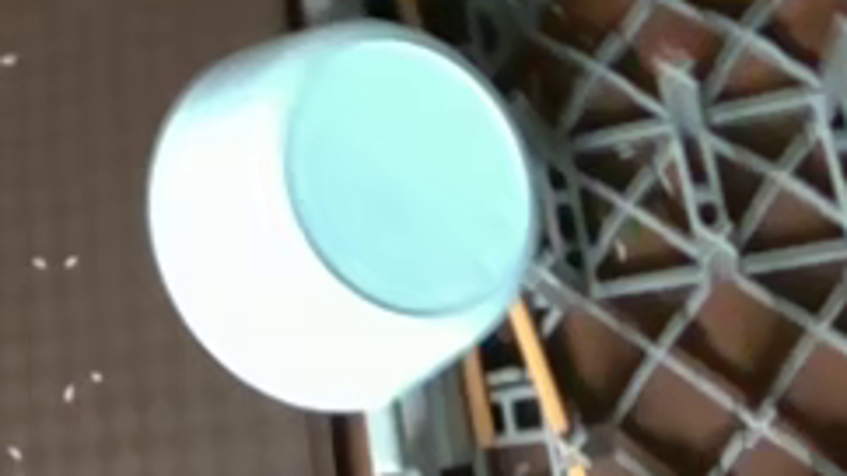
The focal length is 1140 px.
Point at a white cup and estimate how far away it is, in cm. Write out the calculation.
Location: (341, 166)
Edges: (181, 314), (498, 102)
Apparent size = √((498 - 181)² + (314 - 102)²) = 381 px
Real size ≈ 11.1 cm
Distance from the camera = focal length · real size / apparent size = 1140 · 11.1 / 381 = 33.2 cm
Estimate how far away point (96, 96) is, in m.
0.522
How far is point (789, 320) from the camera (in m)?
0.392
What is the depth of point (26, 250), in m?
0.517
